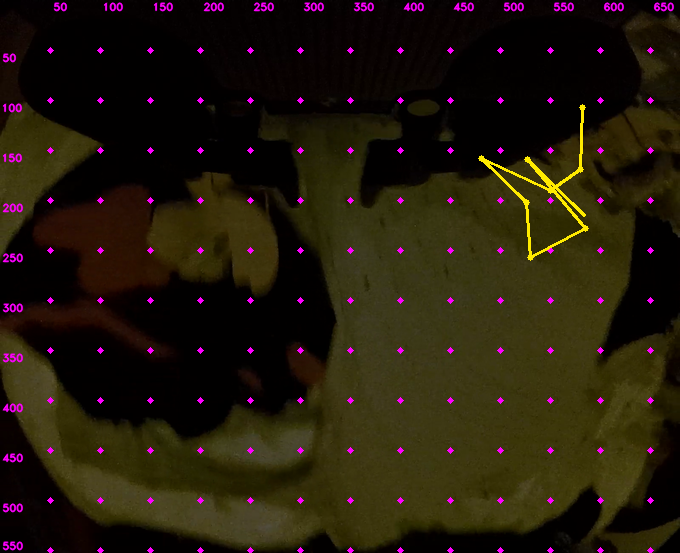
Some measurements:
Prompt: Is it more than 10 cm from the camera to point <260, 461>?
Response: yep

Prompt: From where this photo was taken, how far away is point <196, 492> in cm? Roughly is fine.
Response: 30

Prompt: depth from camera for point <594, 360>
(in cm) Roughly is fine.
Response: 41

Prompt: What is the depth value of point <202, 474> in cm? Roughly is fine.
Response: 29

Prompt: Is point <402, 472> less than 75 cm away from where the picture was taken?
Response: yep

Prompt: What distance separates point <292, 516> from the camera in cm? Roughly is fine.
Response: 33

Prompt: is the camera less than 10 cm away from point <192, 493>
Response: nope

